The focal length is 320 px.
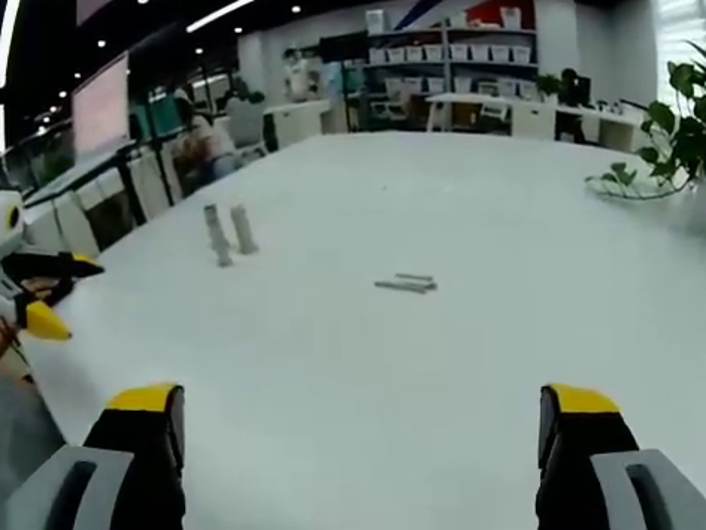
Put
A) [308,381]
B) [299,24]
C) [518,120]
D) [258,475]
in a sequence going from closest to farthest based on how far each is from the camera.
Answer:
[258,475] → [308,381] → [518,120] → [299,24]

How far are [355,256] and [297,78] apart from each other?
5203mm

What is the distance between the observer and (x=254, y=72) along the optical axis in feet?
16.716

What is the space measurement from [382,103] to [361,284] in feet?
15.668

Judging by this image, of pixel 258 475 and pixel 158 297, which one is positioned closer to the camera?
pixel 258 475

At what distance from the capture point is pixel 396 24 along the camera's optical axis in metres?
4.222

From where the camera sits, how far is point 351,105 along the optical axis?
386.3 centimetres

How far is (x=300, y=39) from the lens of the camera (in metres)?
4.712

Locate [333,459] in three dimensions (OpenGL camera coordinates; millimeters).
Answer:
(-12, -122, -172)

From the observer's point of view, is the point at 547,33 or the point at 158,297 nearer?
the point at 158,297

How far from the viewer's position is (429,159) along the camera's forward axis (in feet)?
2.359

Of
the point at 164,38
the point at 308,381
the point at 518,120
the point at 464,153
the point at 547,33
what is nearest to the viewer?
the point at 308,381

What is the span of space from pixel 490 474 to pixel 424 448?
0.046m

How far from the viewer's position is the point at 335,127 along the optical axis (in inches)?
150.78

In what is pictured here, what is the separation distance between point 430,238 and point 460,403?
0.238 meters

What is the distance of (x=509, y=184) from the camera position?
531 mm

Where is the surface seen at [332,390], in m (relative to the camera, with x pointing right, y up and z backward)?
(-0.015, -0.092, -0.220)

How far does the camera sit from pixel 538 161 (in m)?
0.647

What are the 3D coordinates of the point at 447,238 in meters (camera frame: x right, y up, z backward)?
(0.119, 0.033, -0.387)

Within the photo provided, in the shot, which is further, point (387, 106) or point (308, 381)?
point (387, 106)

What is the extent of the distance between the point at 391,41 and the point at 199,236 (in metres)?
5.401

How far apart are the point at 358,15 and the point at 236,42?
247.4 cm

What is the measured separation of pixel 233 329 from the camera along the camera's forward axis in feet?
0.936
